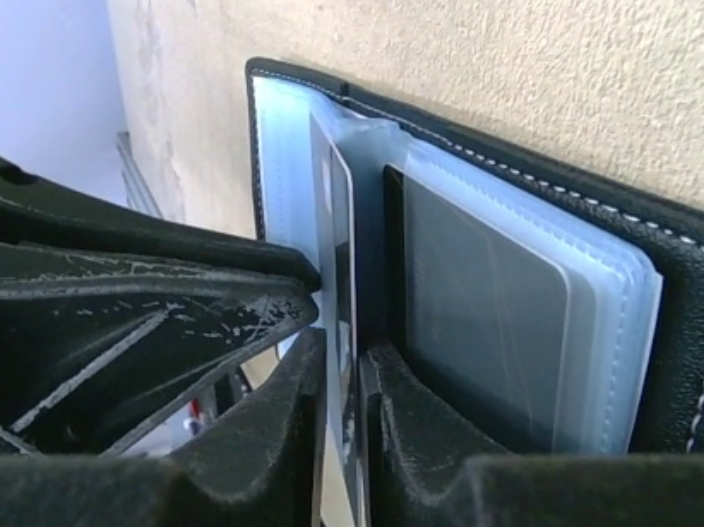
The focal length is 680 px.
1. The spot at (545, 230) closer than 20cm to the lens? Answer in JSON.
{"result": true}
2. The spot at (16, 303) closer than 30cm to the lens? Answer in JSON.
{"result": true}
3. The spot at (662, 331) closer than 5cm to the lens? Answer in JSON.
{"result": false}
